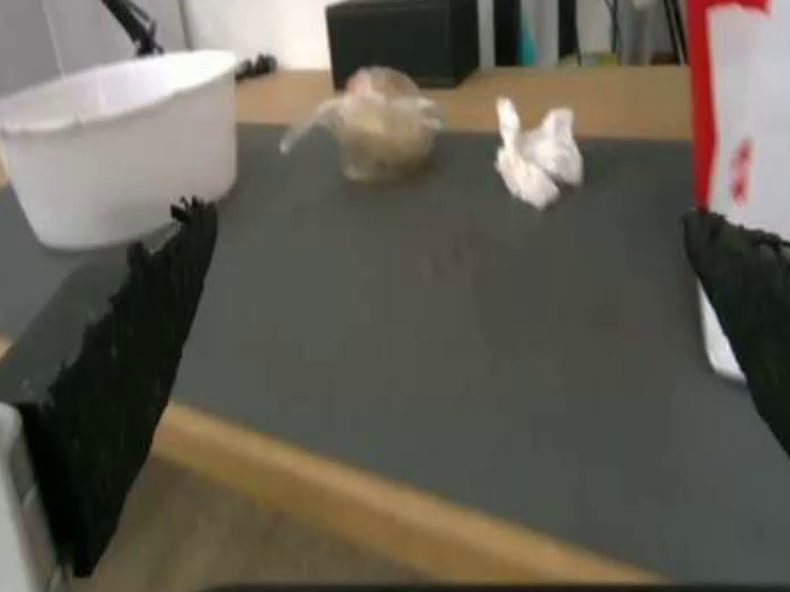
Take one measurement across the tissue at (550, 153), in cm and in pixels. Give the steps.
Real size ≈ 7.1 cm
Opposite edges: (496, 153), (581, 154)
Size in pixels = √((581 − 496)² + (154 − 153)²) = 85 px
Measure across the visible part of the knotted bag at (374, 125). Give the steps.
Real size ≈ 10.8 cm
Opposite edges: (321, 103), (433, 149)
Size in pixels = √((433 − 321)² + (149 − 103)²) = 121 px
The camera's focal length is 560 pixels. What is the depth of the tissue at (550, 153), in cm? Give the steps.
Depth = focal length × real size ÷ size in pixels = 560 × 7.1 ÷ 85 = 46.8 cm
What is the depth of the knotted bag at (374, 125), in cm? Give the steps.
Depth = focal length × real size ÷ size in pixels = 560 × 10.8 ÷ 121 = 50.0 cm
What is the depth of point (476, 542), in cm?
23.0
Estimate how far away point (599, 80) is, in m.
0.730
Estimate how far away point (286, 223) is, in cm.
47.1
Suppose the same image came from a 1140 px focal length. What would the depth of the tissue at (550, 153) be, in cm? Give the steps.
Depth = focal length × real size ÷ size in pixels = 1140 × 7.1 ÷ 85 = 95.2 cm
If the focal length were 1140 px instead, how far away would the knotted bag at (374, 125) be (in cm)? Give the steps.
Depth = focal length × real size ÷ size in pixels = 1140 × 10.8 ÷ 121 = 101.8 cm
